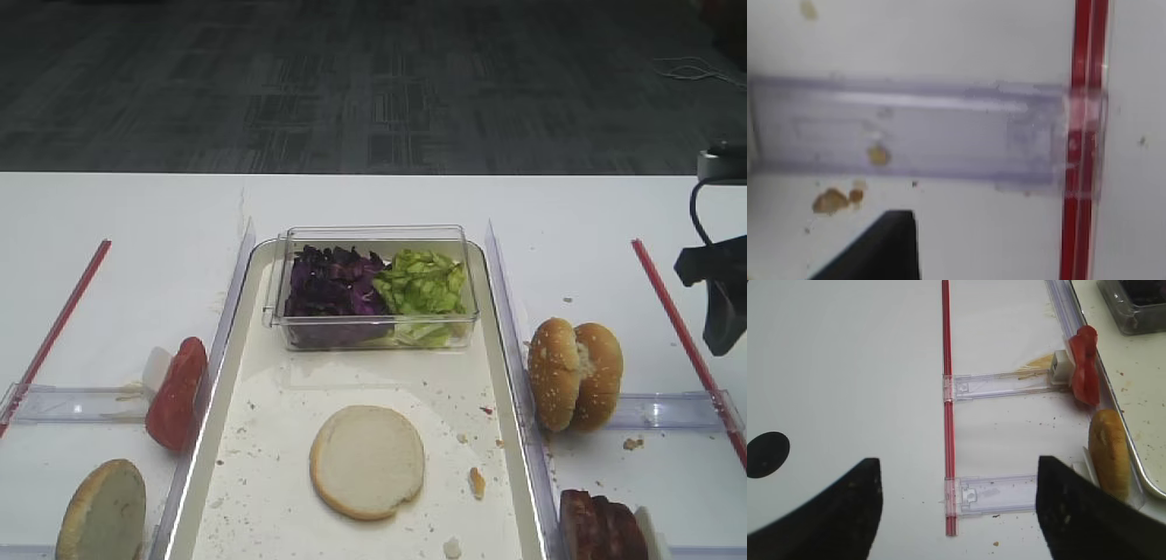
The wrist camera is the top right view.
<question>If I wanted my jaws lined up with the red strip near (1085, 113), how far would I slide sideways?</question>
<answer>1.4 cm to the right</answer>
<question>How far in the gripper's pointing direction does the red strip near (1085, 113) lie beyond the fingertips?</question>
<answer>8.5 cm</answer>
